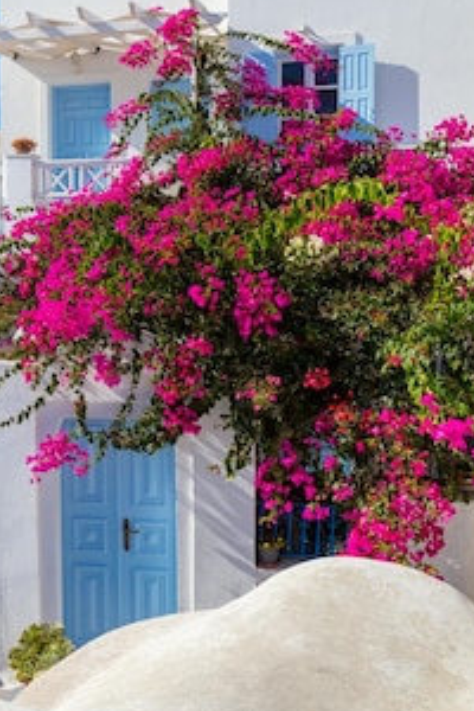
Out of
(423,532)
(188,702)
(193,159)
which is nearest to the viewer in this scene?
(188,702)

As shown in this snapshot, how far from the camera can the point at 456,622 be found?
322cm

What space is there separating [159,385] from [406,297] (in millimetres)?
2057

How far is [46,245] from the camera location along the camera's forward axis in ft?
23.1

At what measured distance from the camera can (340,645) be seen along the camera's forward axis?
2.87m

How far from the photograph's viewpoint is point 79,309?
20.2 ft

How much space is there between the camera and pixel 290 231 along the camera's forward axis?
272 inches

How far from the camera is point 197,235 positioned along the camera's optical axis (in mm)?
6389

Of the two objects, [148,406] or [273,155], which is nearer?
[148,406]

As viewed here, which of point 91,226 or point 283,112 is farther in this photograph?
point 283,112

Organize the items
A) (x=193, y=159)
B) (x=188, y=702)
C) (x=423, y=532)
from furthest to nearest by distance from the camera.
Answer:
(x=193, y=159), (x=423, y=532), (x=188, y=702)

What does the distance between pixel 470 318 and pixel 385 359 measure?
2.18 feet

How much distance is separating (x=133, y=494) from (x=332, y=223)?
9.35 feet

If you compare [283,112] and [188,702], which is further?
[283,112]

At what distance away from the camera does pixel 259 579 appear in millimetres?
7006

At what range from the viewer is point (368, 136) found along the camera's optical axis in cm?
1188

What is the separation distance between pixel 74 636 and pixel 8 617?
2.07 feet

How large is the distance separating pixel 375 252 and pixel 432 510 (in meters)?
2.04

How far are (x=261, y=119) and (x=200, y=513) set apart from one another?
7.37m

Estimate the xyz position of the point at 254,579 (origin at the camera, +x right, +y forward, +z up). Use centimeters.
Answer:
(13, 699, -187)

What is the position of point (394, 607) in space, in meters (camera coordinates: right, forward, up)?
(0.58, 3.18, -0.94)

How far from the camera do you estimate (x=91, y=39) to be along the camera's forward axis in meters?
12.7

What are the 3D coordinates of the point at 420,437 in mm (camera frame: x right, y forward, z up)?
(1347, 6222, -594)
